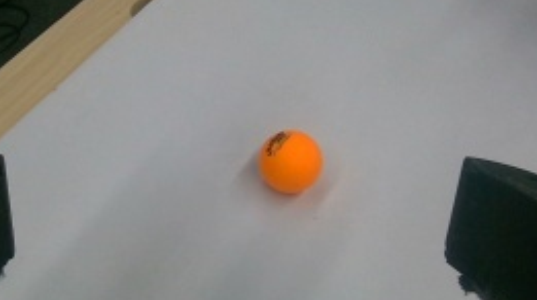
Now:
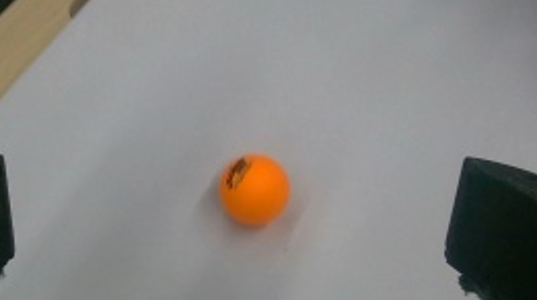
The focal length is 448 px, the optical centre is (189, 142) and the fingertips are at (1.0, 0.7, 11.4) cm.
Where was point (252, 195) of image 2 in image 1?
[288, 163]
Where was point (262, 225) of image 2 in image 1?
[295, 192]
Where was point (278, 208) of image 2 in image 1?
[311, 178]
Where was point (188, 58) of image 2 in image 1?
[236, 53]
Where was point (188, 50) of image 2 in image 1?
[237, 46]
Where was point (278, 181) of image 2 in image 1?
[312, 154]
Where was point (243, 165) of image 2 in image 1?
[282, 136]
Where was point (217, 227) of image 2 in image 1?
[254, 192]
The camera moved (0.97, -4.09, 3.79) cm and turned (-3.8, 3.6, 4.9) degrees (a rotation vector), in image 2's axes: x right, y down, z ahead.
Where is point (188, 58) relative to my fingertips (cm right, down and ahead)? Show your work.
Match in image 1: (236, 53)
Lens distortion: small
Without the rotation = (236, 53) rotated by (3.8, -3.6, -4.9) degrees = (199, 20)
Shift in y = 20 - 58 = -38 px
Pixels from centre = 20 - 142 = -122 px
Depth = (focal length * move down - pixels from centre * move ahead) / shift = (448 * (-4.09) - (-122) * 3.79) / (-38) = (-1832.32 - (-462.38)) / (-38) = -1369.94 / (-38) = 36.1 cm
Right of the camera = (x - centre x) * depth / focal length = (188 - 189) * 36.1 / 448 = -0.1 cm
Down from the camera = (y - centre y) * depth / focal length = (58 - 142) * 36.1 / 448 = -6.8 cm
From the fingertips = (right, down, depth) - fingertips = (-0.1, -6.8, 36.1) - (1.0, 0.7, 11.4) = (-1.1, -7.5, 24.7) cm
Would the fingertips close on that exact spot? no
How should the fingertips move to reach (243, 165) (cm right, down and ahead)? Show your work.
Match in image 1: (282, 136)
Lens distortion: small
Without the rotation = (282, 136) rotated by (3.8, -3.6, -4.9) degrees = (251, 100)
Shift in y = 100 - 165 = -65 px
Pixels from centre = 100 - 142 = -42 px
Depth = (focal length * move down - pixels from centre * move ahead) / shift = (448 * (-4.09) - (-42) * 3.79) / (-65) = (-1832.32 - (-159.18)) / (-65) = -1673.14 / (-65) = 25.7 cm
Right of the camera = (x - centre x) * depth / focal length = (243 - 189) * 25.7 / 448 = 3.1 cm
Down from the camera = (y - centre y) * depth / focal length = (165 - 142) * 25.7 / 448 = 1.3 cm
From the fingertips = (right, down, depth) - fingertips = (3.1, 1.3, 25.7) - (1.0, 0.7, 11.4) = (2.1, 0.6, 14.3) cm
Would the fingertips close on that exact spot? no
